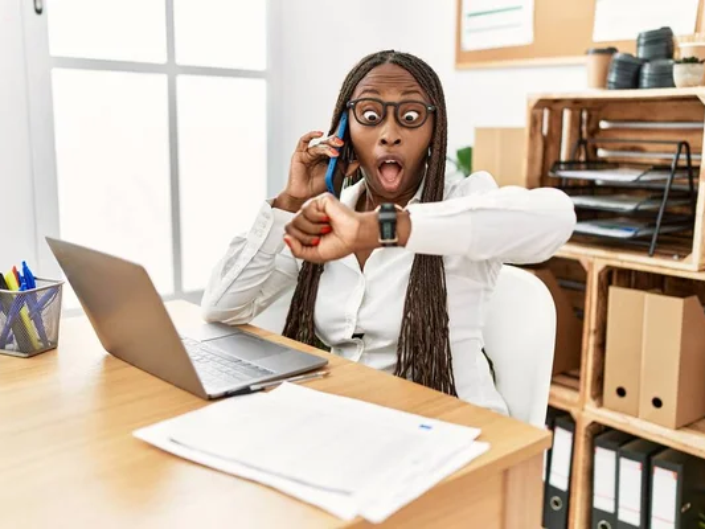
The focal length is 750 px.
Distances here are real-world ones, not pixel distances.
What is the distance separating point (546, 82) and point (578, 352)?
2.60 ft

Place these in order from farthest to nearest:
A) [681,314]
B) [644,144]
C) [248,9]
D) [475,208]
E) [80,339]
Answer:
[248,9] → [644,144] → [681,314] → [80,339] → [475,208]

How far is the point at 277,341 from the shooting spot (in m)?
1.27

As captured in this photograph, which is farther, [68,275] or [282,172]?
[282,172]

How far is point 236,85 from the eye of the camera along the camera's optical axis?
120 inches

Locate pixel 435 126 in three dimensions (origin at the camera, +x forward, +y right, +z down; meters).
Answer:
(1.32, 0.15, -0.24)

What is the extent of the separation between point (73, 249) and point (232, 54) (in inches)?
83.1

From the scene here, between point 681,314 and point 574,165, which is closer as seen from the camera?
point 681,314

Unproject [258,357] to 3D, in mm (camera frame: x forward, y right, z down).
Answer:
(1152, -143, 142)

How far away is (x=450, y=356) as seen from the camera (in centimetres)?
127

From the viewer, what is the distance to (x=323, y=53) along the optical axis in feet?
9.76

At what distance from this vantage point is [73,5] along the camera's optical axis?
2.55m

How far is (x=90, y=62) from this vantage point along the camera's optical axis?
261cm

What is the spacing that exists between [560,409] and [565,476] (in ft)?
0.59

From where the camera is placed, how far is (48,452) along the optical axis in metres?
0.83

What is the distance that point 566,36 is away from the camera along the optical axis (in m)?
2.15

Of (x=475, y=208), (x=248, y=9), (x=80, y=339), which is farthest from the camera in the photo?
(x=248, y=9)

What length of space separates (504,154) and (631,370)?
0.68m

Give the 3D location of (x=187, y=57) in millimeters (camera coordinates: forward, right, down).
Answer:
(2876, -631, -790)

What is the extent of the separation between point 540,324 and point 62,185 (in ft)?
6.29

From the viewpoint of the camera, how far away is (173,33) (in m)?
2.81

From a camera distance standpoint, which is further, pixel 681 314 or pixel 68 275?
pixel 681 314

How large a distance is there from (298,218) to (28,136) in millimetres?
1730
